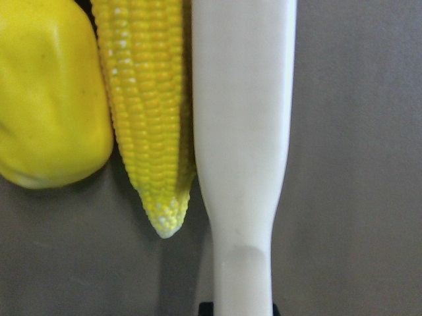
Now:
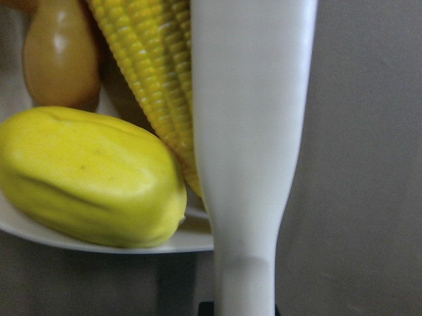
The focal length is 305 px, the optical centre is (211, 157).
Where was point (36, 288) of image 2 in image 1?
out of view
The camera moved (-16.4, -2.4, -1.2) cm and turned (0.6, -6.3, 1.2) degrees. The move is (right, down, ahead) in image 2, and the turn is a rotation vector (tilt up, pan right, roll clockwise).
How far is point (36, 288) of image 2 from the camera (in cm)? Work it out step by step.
In image 1: out of view, so can't triangulate
Estimated depth ≈ 21.8 cm
